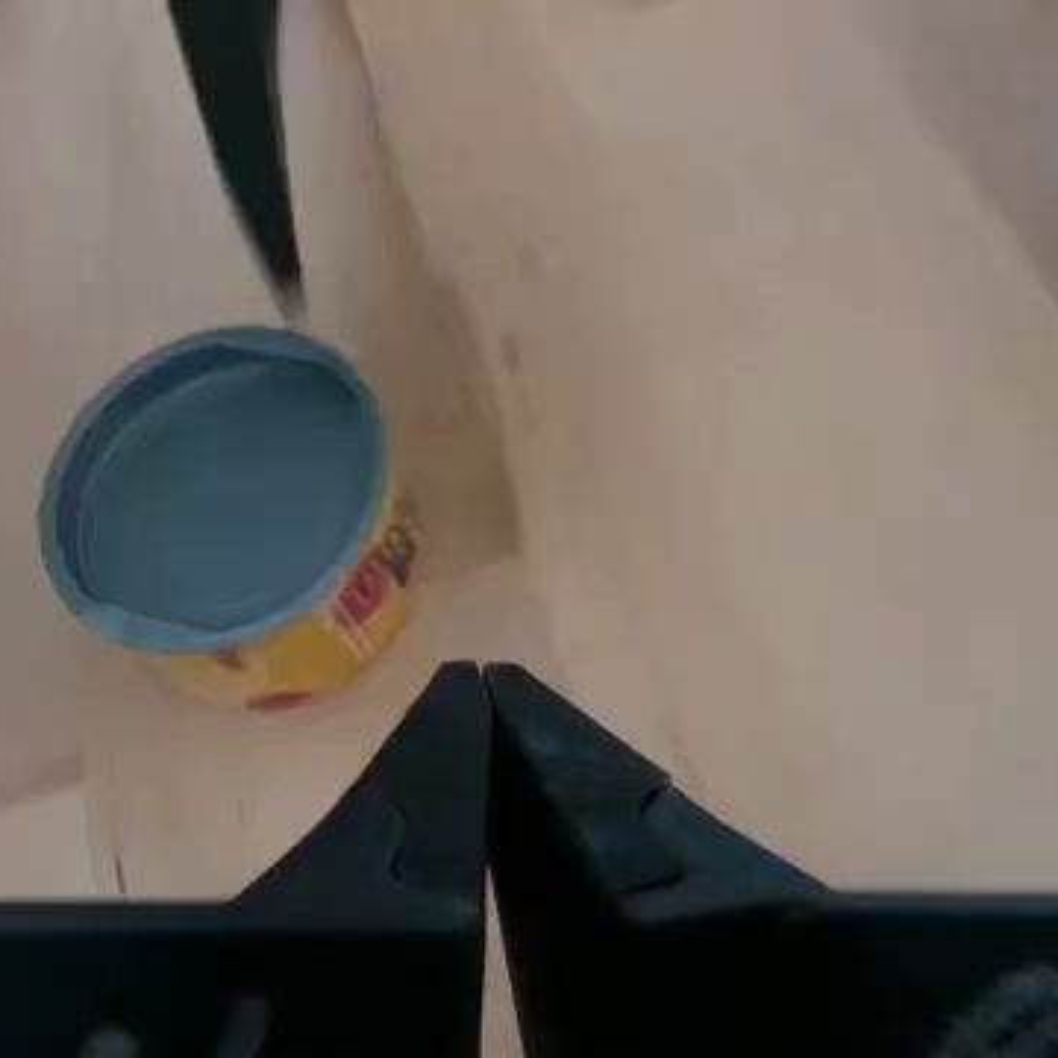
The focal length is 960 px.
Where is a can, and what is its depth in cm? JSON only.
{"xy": [224, 501], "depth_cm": 16.2}
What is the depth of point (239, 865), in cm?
16.8
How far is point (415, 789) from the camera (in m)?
0.074
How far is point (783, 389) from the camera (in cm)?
18.6
